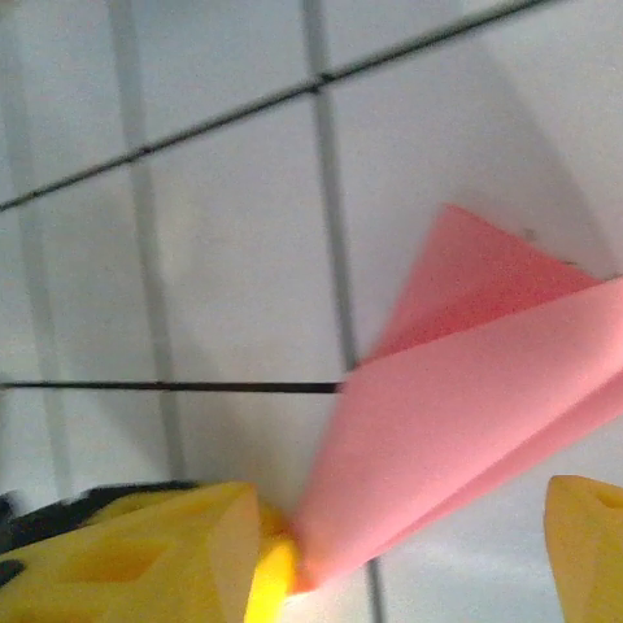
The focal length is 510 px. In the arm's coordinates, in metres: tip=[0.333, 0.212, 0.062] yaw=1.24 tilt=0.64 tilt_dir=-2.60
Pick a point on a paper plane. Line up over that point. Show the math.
Paper plane: pixel (492, 415)
Where the gripper would land: (496, 430)
Gap right in the image ≈ -0.001 m
Gap up in the image ≈ 0.004 m
Image right, in the arm's axes = (cos(yaw), sin(yaw)) = (cos(1.24), sin(1.24)) = (0.325, 0.946)
Image up, in the arm's axes = (-sin(yaw), cos(yaw)) = (-0.946, 0.325)
Move = gap right × image right + gap up × image up = -0.001 × (0.325, 0.946) + 0.004 × (-0.946, 0.325) = (-0.004, 0.000) m
New position = tip + move = (0.333, 0.212) + (-0.004, 0.000) = (0.329, 0.212) m
Length of the move = √((-0.004)² + 0.000²) = 0.004 m
Lined up before the move (within 0.02 m)? 0.004 < 0.02, so yes
